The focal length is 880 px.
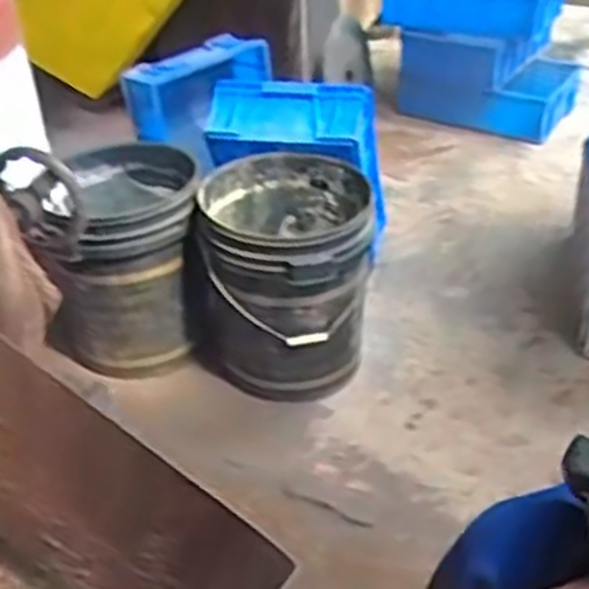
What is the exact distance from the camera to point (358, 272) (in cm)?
179.1

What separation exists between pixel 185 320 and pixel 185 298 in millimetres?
49

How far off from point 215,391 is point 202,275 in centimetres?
26.4

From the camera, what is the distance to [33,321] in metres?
0.783

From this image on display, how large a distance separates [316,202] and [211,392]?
503 millimetres

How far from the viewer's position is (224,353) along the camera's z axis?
1.940 m

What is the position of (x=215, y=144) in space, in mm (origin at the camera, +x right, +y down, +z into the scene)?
(-188, -357, 2079)

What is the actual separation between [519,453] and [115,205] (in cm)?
112.0

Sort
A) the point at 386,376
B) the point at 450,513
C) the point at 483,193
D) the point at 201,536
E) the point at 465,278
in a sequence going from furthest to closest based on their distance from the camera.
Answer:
the point at 483,193
the point at 465,278
the point at 386,376
the point at 450,513
the point at 201,536

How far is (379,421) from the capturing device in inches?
74.98

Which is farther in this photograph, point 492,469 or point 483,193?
point 483,193

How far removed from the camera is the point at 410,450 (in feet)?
5.971

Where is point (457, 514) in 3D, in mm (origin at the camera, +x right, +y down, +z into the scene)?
(301, 407, 1649)

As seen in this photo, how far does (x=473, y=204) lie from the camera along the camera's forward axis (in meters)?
2.532

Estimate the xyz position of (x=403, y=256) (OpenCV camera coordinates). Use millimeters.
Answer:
(293, -103, 2370)

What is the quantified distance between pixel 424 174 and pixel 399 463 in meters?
1.368

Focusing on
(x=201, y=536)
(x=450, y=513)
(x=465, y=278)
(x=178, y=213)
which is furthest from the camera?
(x=465, y=278)

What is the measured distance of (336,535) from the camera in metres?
1.570

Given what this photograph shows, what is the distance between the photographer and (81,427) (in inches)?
21.17

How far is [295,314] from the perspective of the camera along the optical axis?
179.4 cm

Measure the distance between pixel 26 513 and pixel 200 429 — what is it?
1215mm

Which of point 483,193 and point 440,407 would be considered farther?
point 483,193
